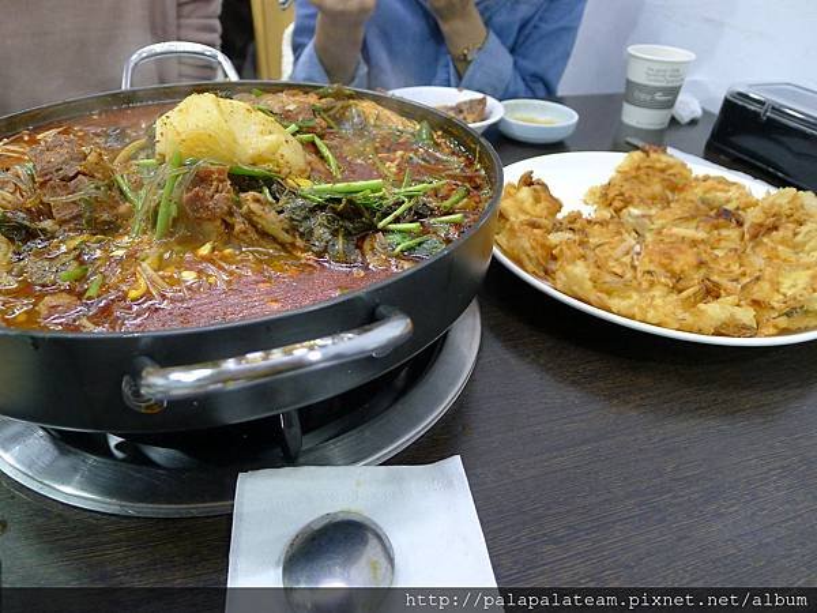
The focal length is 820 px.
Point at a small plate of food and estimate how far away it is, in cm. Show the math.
Pixel: (456, 104)
Edges: (391, 90), (501, 116)
Span in pixels = √((501 − 391)² + (116 − 90)²) = 113 px
True span ≈ 10.9 cm
Depth = focal length × true span / span in pixels = 820 × 10.9 / 113 = 79.1 cm
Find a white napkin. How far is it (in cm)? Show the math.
Pixel: (375, 495)
Edges: (233, 516), (478, 525)
Span in pixels = √((478 − 233)² + (525 − 516)²) = 245 px
True span ≈ 12.1 cm
Depth = focal length × true span / span in pixels = 820 × 12.1 / 245 = 40.5 cm
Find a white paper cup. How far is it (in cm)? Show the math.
Pixel: (652, 83)
Edges: (639, 127), (665, 45)
Span in pixels = √((665 − 639)² + (127 − 45)²) = 86 px
True span ≈ 8.7 cm
Depth = focal length × true span / span in pixels = 820 × 8.7 / 86 = 83.0 cm
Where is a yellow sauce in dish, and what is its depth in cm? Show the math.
Pixel: (533, 119)
Edges: (508, 116), (557, 123)
Span in pixels = √((557 − 508)² + (123 − 116)²) = 49 px
True span ≈ 5.1 cm
Depth = focal length × true span / span in pixels = 820 × 5.1 / 49 = 85.3 cm
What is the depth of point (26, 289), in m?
0.443
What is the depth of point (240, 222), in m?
0.469
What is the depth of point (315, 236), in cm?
47.7
